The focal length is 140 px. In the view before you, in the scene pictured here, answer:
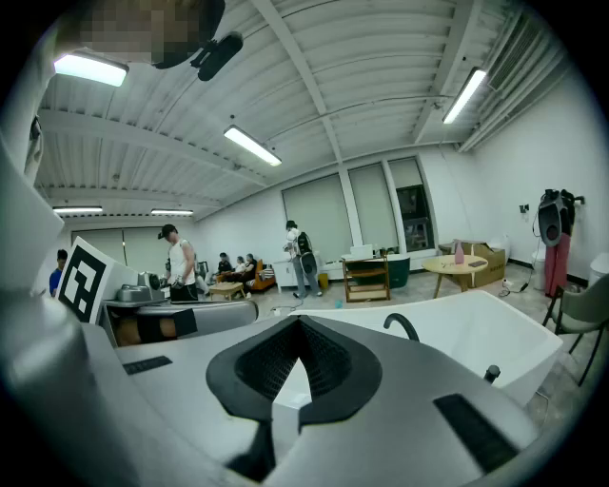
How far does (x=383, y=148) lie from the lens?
231.3cm

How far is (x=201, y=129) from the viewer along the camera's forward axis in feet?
4.549

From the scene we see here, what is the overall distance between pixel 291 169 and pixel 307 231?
1.447 m

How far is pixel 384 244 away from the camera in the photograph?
2.797m

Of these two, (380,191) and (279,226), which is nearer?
(380,191)

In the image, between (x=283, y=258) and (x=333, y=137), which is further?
(x=283, y=258)

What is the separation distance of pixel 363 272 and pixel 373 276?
334 millimetres

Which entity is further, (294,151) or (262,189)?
(262,189)

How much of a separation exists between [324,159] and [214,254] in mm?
4262

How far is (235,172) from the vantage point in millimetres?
2387

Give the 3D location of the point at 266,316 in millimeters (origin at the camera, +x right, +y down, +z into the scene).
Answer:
(-581, 1157, 2103)

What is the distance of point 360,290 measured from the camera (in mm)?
2106

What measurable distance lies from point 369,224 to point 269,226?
2.328 m

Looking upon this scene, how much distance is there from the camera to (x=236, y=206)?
150.76 inches

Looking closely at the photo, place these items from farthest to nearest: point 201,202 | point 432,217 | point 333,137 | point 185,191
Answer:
point 201,202, point 185,191, point 432,217, point 333,137

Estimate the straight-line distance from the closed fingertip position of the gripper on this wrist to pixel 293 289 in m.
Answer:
3.167

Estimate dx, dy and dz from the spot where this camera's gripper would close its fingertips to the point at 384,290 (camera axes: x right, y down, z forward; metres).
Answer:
(1.225, 0.656, 1.830)

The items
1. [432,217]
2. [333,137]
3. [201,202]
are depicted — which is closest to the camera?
[333,137]

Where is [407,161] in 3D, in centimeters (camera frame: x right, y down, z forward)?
(224.2, -177.2, 245.5)

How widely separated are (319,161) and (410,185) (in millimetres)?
2002

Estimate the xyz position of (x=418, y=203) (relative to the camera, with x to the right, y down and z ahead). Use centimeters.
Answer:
(239.0, -84.2, 248.5)

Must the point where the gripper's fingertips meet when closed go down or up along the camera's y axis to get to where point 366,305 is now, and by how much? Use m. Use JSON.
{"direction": "down", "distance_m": 0.835}

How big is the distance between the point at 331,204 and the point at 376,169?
1242mm

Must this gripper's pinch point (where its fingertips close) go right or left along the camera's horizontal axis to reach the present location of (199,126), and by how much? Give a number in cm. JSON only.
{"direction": "left", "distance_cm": 134.8}

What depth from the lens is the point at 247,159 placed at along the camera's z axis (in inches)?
92.99

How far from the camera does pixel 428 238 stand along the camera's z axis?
2461 millimetres

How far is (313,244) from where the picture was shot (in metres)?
3.258
